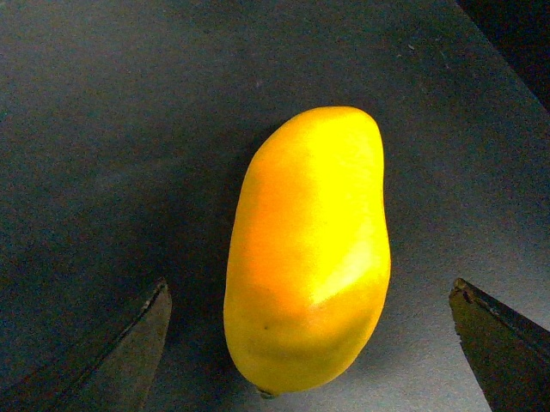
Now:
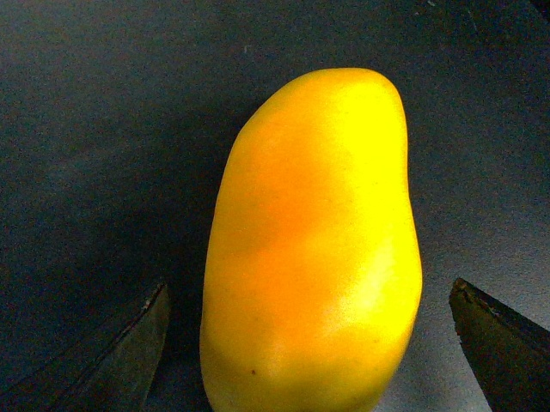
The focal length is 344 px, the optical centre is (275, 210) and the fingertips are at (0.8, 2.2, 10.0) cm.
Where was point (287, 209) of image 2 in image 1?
[289, 215]
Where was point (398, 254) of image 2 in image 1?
[373, 247]
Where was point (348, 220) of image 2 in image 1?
[335, 221]
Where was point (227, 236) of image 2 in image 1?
[244, 235]
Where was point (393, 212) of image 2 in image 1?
[369, 216]
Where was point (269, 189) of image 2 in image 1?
[276, 200]
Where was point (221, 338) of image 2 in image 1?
[240, 306]
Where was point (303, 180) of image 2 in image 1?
[302, 193]
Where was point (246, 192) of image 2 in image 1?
[258, 203]
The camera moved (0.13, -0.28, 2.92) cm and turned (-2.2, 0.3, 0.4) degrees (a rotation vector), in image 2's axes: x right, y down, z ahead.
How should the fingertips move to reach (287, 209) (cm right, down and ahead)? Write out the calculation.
Match in image 1: (289, 215)
Lens distortion: small
With the camera's turn undone = (289, 215) rotated by (2.2, -0.3, -0.4) degrees = (287, 202)
Parallax in y = 202 - 209 = -7 px, too small to triangulate
Depth ≈ 8.2 cm
Right of the camera = (x - centre x) · depth / focal length = (287 - 275) · 8.2 / 344 = 0.3 cm
Down from the camera = (y - centre y) · depth / focal length = (209 - 210) · 8.2 / 344 = 0.0 cm
From the fingertips = (right, down, depth) - fingertips = (0.3, 0.0, 8.2) - (0.8, 2.2, 10.0) = (-0.5, -2.2, -1.8) cm
Would closing now pinch that exact spot? no
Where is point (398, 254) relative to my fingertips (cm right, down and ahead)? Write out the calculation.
Match in image 1: (373, 247)
Lens distortion: small
With the camera's turn undone = (373, 247) rotated by (2.2, -0.3, -0.4) degrees = (371, 233)
Parallax in x = 371 - 398 = -27 px
Pixels from centre = 371 - 275 = 96 px
Depth = (focal length · move right - pixels from centre · move ahead) / parallax = (344 · 0.13 - 96 · 2.92) / (-27) = (44.72 - 280.32) / (-27) = -235.6 / (-27) = 8.7 cm
Right of the camera = (x - centre x) · depth / focal length = (398 - 275) · 8.7 / 344 = 3.1 cm
Down from the camera = (y - centre y) · depth / focal length = (254 - 210) · 8.7 / 344 = 1.1 cm
From the fingertips = (right, down, depth) - fingertips = (3.1, 1.1, 8.7) - (0.8, 2.2, 10.0) = (2.3, -1.1, -1.3) cm
Would closing now pinch that exact spot? maybe
